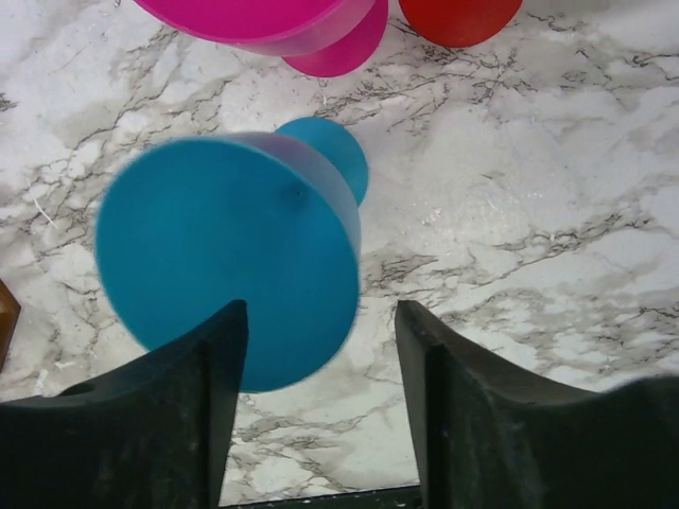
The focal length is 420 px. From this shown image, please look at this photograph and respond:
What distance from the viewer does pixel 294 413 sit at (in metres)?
0.349

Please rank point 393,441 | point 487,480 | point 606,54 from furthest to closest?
point 393,441
point 606,54
point 487,480

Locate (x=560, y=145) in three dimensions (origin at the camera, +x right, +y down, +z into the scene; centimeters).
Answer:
(13.9, -7.0, 26.2)

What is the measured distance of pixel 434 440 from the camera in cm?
9.7

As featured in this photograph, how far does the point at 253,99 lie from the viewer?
0.878ft

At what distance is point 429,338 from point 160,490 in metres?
0.066

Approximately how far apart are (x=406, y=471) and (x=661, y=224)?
10.77 inches

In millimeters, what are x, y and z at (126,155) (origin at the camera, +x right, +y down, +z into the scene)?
(-148, -70, 286)

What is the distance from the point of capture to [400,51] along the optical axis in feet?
0.825

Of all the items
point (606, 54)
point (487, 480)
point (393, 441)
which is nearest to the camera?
point (487, 480)

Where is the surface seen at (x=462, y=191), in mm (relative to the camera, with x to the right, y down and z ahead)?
(80, -43, 277)

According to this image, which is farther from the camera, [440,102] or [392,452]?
[392,452]

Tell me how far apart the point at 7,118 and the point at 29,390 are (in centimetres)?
23.3

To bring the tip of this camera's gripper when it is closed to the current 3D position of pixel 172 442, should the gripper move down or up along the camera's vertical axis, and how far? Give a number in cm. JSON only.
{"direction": "down", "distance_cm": 1.7}

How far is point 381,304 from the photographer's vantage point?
0.309 m

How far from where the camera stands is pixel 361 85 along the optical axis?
0.852ft

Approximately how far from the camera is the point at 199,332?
0.365 feet

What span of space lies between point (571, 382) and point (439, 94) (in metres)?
0.237

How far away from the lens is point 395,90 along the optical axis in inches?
10.22

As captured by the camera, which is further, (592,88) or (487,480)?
(592,88)

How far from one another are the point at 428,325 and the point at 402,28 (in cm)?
20.5

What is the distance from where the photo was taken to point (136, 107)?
0.275 metres

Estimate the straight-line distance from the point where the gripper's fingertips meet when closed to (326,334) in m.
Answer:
0.013

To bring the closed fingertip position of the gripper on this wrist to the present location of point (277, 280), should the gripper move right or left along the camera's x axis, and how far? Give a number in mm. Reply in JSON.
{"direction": "left", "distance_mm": 19}

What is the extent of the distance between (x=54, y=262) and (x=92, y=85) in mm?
139

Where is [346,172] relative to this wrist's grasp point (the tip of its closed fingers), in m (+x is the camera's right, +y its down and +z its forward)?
(0.010, -0.073, 0.121)

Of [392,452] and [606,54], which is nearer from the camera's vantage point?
[606,54]
